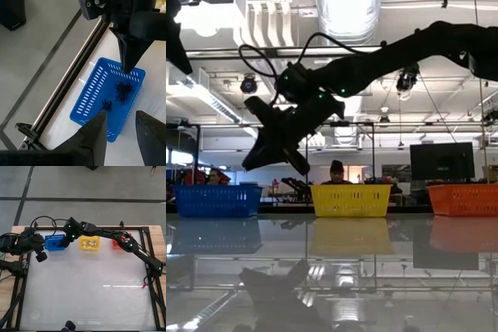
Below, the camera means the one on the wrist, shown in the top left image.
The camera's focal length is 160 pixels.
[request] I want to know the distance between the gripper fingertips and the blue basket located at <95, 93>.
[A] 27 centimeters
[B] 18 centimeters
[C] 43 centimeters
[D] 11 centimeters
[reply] A
